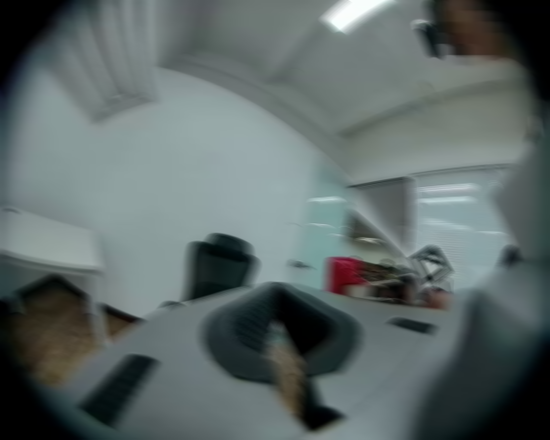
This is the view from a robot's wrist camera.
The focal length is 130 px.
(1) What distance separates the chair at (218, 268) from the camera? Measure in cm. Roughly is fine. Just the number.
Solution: 96
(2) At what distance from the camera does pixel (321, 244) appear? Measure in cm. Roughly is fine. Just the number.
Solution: 161
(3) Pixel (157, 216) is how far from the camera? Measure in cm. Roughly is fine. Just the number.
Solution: 83
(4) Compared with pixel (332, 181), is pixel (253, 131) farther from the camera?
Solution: Nope.
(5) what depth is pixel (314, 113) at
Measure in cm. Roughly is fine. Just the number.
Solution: 179
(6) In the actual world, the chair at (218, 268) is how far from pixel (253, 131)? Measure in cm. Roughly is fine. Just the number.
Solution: 138
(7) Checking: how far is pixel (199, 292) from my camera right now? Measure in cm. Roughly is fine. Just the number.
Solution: 85
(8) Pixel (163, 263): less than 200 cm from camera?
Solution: Yep.
